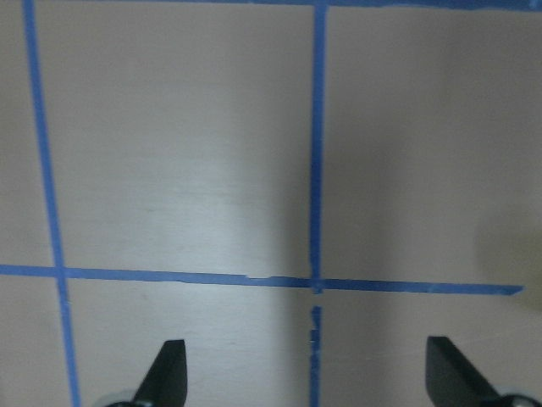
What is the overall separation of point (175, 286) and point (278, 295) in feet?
0.302

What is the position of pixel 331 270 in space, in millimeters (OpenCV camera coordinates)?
(51, 58, 347)

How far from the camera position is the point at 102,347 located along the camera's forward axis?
36.6 centimetres

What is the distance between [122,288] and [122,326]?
0.121 ft

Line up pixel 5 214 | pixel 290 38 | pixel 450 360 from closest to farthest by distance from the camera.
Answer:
pixel 450 360
pixel 290 38
pixel 5 214

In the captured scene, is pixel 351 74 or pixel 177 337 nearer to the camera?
pixel 351 74

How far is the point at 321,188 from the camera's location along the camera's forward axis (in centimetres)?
33.2

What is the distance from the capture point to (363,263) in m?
0.345

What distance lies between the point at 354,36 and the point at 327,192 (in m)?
0.125

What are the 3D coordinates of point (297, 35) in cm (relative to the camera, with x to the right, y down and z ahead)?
(1.9, -13.2, 30.6)

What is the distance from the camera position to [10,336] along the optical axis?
1.197 ft

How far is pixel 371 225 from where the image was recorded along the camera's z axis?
1.107ft

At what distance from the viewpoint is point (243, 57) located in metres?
0.310

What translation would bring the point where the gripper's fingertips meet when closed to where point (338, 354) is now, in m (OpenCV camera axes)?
(0.048, 0.080, 0.203)

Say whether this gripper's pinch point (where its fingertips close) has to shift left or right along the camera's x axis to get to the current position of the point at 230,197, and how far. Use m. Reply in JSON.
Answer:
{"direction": "left", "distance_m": 0.049}

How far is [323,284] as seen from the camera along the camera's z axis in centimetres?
35.0

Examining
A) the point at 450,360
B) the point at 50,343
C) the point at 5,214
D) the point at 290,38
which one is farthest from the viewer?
the point at 50,343

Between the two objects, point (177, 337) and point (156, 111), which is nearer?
point (156, 111)

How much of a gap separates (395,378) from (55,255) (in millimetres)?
329

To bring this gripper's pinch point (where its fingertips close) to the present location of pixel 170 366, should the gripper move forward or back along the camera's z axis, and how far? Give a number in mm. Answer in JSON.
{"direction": "back", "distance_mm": 35}

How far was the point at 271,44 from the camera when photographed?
0.308 m

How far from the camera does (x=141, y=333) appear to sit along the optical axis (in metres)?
0.362

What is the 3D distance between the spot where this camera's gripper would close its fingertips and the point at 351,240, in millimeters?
191

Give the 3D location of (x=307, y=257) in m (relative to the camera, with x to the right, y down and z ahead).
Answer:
(0.030, 0.046, 0.345)

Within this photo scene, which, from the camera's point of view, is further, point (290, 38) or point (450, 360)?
point (290, 38)

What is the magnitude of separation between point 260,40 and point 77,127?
165mm

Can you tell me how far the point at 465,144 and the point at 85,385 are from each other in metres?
0.407
